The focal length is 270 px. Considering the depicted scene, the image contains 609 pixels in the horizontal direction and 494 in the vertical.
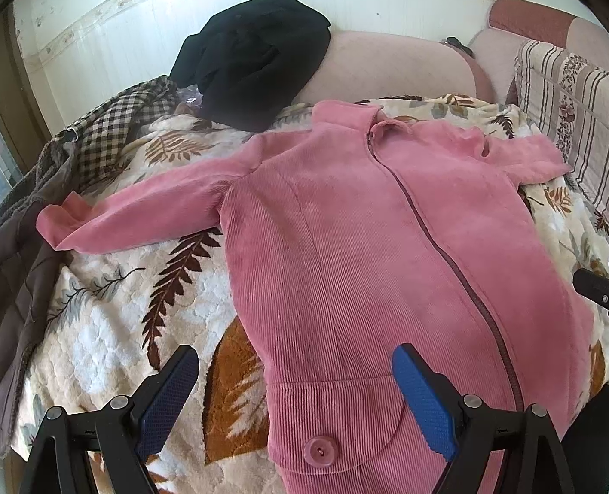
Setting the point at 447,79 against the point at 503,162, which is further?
the point at 447,79

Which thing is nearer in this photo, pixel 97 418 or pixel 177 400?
pixel 97 418

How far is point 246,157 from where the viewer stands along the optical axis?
353 mm

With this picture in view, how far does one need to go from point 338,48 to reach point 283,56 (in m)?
0.169

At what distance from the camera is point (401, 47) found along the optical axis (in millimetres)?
603

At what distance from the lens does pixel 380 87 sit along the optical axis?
64.3 cm

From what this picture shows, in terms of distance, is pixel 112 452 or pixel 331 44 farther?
pixel 331 44

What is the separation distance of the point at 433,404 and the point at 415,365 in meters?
0.019

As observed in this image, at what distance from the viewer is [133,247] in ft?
0.925

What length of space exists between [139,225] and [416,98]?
0.756m

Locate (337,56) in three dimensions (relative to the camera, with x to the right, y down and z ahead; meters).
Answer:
(0.104, -0.564, 0.636)

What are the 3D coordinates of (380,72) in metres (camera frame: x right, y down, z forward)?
(0.225, -0.510, 0.631)

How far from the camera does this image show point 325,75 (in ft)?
2.127

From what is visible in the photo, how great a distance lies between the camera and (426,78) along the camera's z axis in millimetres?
613

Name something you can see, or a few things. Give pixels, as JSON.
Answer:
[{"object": "leaf-patterned blanket", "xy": [118, 324]}, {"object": "black garment", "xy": [247, 53]}, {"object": "checked cloth", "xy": [118, 126]}, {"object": "pink corduroy zip jacket", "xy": [356, 255]}]

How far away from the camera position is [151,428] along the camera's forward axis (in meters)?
0.052

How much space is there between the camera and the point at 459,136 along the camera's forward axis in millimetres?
423

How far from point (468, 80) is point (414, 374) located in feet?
2.962
